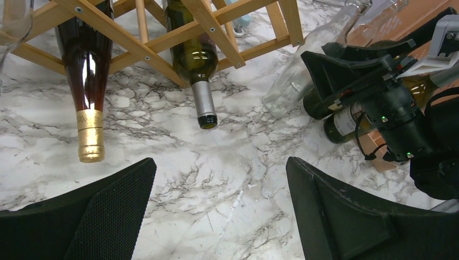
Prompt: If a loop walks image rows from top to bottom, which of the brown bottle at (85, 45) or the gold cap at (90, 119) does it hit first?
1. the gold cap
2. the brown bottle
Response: 2

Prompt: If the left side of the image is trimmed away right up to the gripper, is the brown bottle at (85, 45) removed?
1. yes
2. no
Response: 1

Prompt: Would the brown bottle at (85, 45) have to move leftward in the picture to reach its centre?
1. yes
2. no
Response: 2

